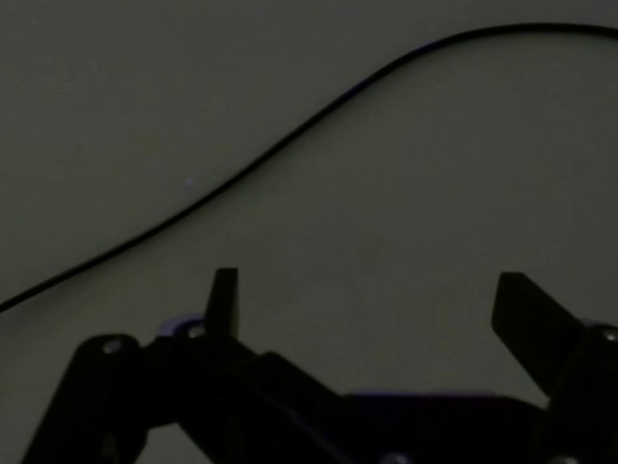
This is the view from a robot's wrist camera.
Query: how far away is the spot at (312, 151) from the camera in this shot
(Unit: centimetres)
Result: around 22.3 centimetres
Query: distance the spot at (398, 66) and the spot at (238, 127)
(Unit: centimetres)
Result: around 8.0 centimetres
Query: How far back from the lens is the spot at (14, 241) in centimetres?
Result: around 20.7 centimetres
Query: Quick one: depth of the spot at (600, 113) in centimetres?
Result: around 24.0 centimetres
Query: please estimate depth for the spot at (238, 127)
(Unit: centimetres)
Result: around 21.6 centimetres
